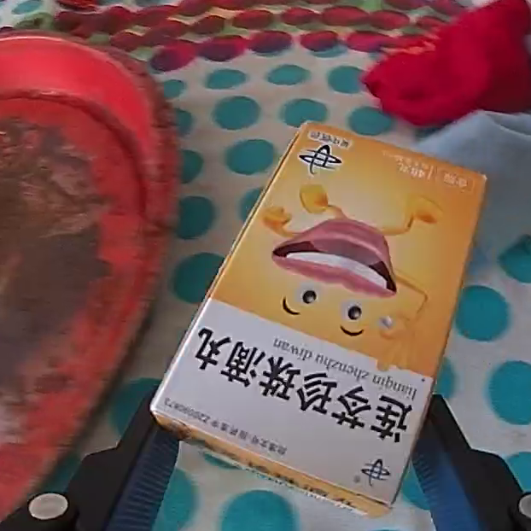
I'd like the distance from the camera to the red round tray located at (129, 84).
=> 23.0 centimeters.
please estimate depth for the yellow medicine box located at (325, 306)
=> 11.0 centimeters.
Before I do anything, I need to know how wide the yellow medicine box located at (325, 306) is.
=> 5.1 centimeters.
